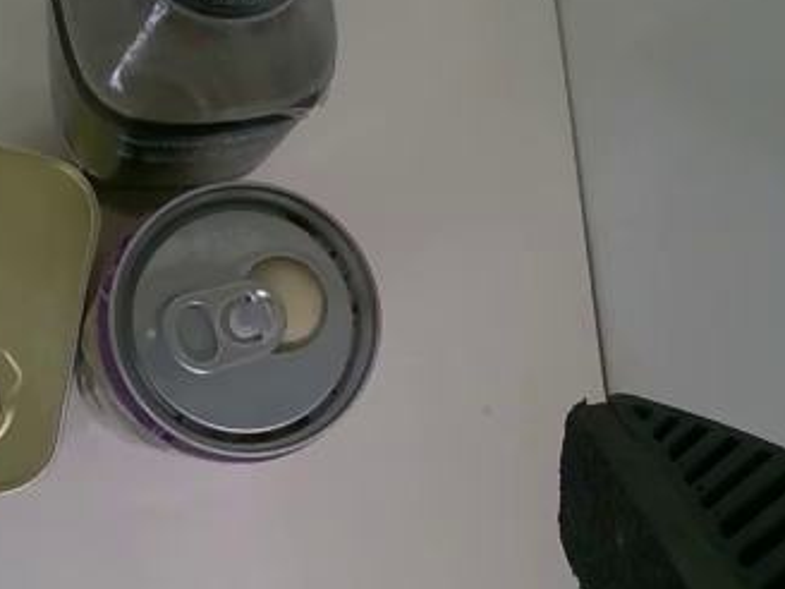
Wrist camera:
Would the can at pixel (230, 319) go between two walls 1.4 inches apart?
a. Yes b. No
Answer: b
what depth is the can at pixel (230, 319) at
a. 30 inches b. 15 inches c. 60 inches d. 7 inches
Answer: d
